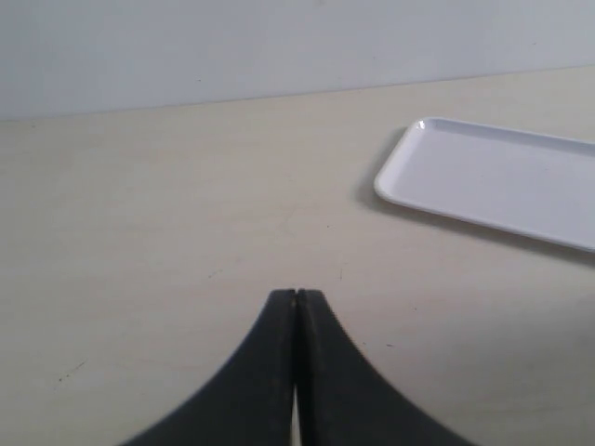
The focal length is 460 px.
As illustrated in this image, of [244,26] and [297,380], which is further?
[244,26]

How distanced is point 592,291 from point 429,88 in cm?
40.7

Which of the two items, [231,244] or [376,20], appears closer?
[231,244]

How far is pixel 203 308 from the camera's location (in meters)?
0.348

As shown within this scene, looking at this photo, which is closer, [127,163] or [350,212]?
[350,212]

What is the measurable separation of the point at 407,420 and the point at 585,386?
11.25 inches

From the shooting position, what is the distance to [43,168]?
522mm

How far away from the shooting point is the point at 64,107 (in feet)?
2.063

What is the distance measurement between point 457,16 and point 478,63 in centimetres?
8.6

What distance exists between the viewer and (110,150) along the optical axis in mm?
552

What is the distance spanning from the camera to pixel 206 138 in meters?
0.570

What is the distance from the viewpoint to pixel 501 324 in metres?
0.325

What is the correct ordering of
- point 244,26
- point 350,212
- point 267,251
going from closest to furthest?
point 267,251
point 350,212
point 244,26

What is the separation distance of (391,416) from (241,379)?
2.5cm

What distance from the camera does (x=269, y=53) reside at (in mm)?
632

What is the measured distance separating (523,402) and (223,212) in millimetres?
287

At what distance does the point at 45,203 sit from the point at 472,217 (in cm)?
41.5

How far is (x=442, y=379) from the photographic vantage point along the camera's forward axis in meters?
0.292

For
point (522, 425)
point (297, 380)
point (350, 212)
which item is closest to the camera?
point (297, 380)

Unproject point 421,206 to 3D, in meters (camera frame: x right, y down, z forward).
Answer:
(0.118, 0.004, 0.429)

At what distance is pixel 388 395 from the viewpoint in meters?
0.072

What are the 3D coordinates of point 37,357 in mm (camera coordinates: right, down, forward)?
(-178, 107, 319)

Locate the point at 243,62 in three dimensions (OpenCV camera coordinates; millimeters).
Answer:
(-73, -193, 634)
